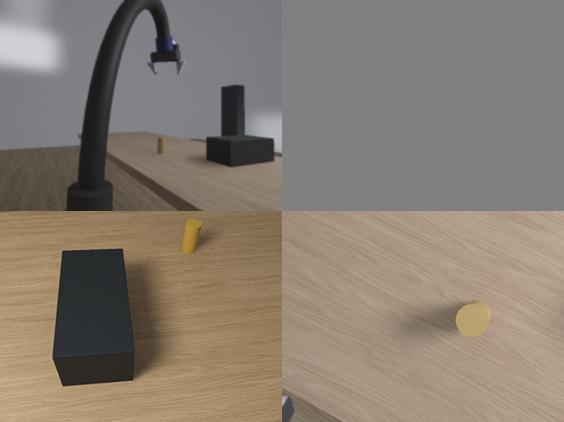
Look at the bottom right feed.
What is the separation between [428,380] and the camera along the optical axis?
0.471 m

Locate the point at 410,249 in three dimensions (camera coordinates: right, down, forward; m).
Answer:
(-0.015, -0.082, 0.459)

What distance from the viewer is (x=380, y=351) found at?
1.575ft

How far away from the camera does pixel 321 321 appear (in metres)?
0.492

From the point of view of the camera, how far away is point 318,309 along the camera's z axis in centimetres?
49.1

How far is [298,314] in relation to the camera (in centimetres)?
49.8

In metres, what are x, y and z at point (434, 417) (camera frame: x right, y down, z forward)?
(0.015, 0.126, 0.474)

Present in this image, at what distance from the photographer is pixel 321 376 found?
50.0cm

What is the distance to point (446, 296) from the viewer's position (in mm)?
456

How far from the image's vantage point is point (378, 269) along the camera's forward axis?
470 millimetres

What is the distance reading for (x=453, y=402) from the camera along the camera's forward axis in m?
0.467
